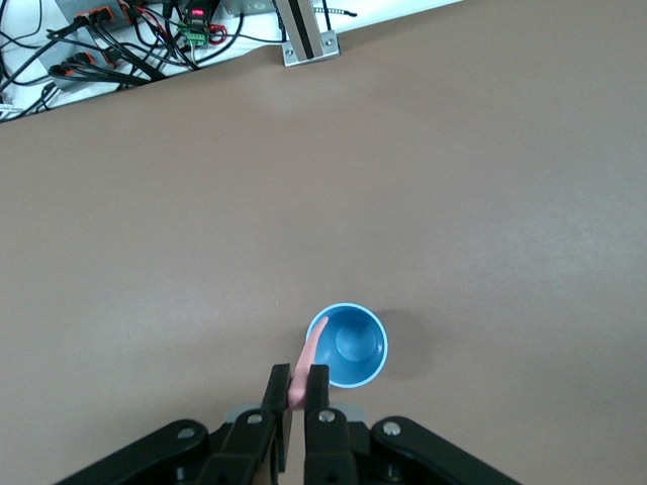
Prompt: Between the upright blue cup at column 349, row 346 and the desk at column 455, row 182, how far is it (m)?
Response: 0.242

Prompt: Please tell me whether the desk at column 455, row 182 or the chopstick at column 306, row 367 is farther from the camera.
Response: desk

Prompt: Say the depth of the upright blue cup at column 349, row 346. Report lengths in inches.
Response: 17.6

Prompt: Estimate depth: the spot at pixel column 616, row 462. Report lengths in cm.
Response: 40.7

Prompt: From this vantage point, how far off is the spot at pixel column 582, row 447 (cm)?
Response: 41.4

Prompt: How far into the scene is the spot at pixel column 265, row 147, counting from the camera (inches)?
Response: 21.5

